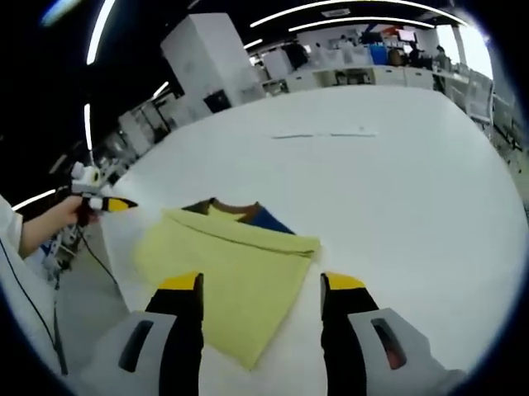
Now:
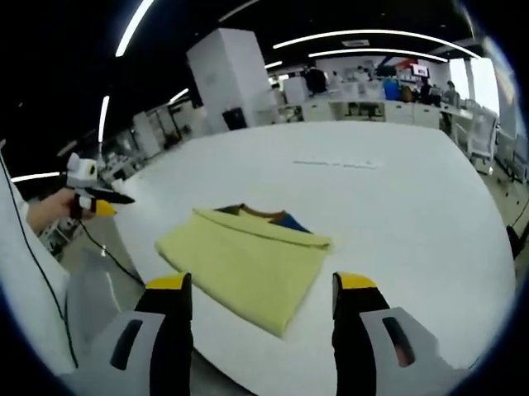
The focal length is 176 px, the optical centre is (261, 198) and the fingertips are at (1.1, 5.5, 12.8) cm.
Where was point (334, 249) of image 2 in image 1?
[321, 255]
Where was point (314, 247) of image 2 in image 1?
[293, 252]
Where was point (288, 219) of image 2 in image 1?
[262, 214]
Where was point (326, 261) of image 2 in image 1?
[311, 273]
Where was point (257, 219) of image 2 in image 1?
[226, 217]
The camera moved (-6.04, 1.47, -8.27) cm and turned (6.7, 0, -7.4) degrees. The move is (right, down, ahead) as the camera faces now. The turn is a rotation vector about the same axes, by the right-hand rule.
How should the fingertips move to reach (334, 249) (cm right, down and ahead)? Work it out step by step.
In image 1: (321, 255)
Lens distortion: small
Corrected for the turn = (321, 255) rotated by (-6.7, 0, 7.4) degrees = (314, 286)
Parallax in y = 286 - 249 = 37 px
Pixels from centre = 286 - 198 = 88 px
Depth = (focal length · move down - pixels from centre · move ahead) / parallax = (176 · 1.47 - 88 · (-8.27)) / 37 = (258.72 - (-727.76)) / 37 = 986.48 / 37 = 26.7 cm
Right of the camera ≈ 12.1 cm
Down from the camera ≈ 8.6 cm
From the fingertips = (right, down, depth) - fingertips = (12.1, 8.6, 26.7) - (1.1, 5.5, 12.8) = (11.0, 3.1, 13.9) cm
Between the fingers? no
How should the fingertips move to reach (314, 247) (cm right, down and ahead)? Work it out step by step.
In image 1: (293, 252)
Lens distortion: small
Corrected for the turn = (293, 252) rotated by (-6.7, 0, 7.4) degrees = (286, 279)
Parallax in y = 279 - 247 = 32 px
Pixels from centre = 279 - 198 = 81 px
Depth = (focal length · move down - pixels from centre · move ahead) / parallax = (176 · 1.47 - 81 · (-8.27)) / 32 = (258.72 - (-669.87)) / 32 = 928.59 / 32 = 29.0 cm
Right of the camera ≈ 9.2 cm
Down from the camera ≈ 8.5 cm
From the fingertips = (right, down, depth) - fingertips = (9.2, 8.5, 29.0) - (1.1, 5.5, 12.8) = (8.1, 3.0, 16.2) cm
Between the fingers? no
